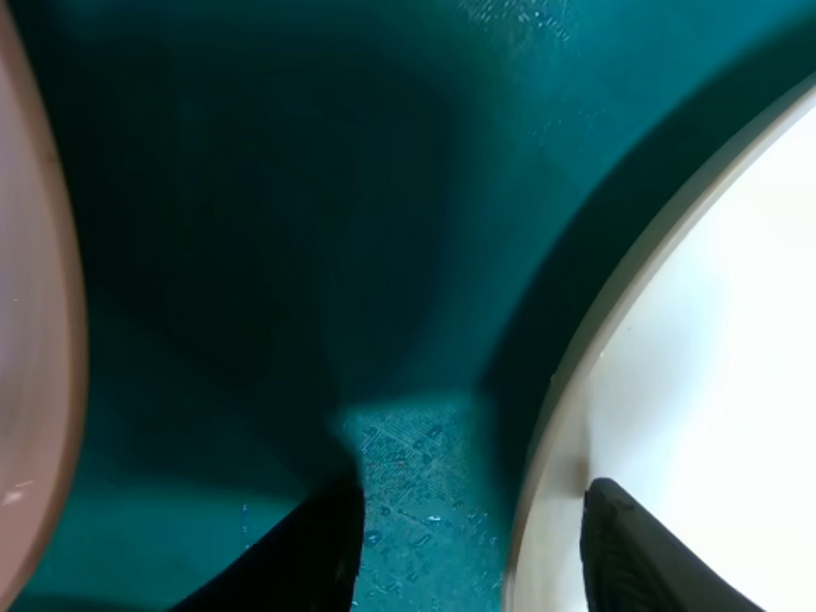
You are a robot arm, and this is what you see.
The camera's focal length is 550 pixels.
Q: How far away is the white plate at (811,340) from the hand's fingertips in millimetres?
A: 66 mm
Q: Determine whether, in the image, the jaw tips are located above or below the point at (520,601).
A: above
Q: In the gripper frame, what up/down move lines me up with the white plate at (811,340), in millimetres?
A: up by 25 mm
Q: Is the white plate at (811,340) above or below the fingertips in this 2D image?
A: above
